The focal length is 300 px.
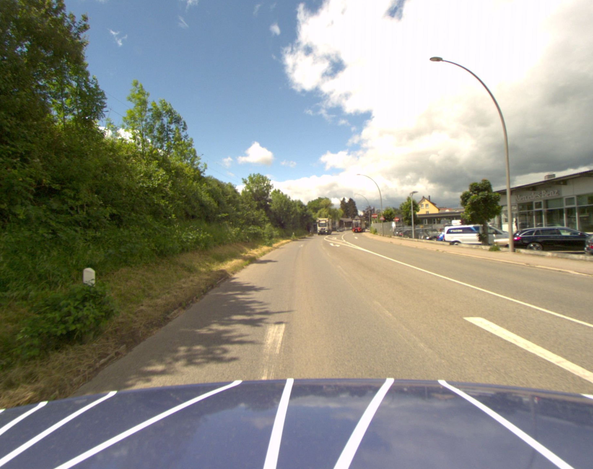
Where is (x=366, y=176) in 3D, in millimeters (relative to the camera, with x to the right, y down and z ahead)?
(10836, -9089, 46312)

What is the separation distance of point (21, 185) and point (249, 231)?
56.8 feet

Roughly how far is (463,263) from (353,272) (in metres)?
5.75

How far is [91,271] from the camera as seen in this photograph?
6.18m

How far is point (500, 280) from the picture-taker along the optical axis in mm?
8821

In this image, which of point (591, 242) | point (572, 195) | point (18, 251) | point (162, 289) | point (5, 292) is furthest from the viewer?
point (572, 195)

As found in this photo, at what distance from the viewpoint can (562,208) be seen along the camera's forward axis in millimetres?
26847

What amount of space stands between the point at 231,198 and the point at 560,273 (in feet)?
69.4

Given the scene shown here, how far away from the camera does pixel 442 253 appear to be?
57.3ft

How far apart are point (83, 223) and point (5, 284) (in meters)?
2.85

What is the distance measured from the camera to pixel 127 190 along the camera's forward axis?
964 cm

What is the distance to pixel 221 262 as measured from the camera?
13.1m

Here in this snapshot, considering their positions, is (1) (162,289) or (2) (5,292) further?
(1) (162,289)

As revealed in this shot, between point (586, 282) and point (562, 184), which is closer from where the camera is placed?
point (586, 282)

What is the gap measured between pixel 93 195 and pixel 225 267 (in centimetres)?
514

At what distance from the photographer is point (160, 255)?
9.53 metres

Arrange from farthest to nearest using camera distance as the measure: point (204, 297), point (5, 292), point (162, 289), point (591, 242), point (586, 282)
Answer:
1. point (591, 242)
2. point (586, 282)
3. point (162, 289)
4. point (204, 297)
5. point (5, 292)

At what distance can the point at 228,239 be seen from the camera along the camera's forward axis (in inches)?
649

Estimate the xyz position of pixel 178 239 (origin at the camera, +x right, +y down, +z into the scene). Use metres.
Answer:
(-4.32, 0.17, 10.57)

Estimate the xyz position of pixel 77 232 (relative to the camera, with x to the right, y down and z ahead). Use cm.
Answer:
(-543, -6, 717)

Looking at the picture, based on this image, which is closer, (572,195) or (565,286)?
(565,286)

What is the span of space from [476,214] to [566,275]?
42.4ft

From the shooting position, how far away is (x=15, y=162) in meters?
5.97
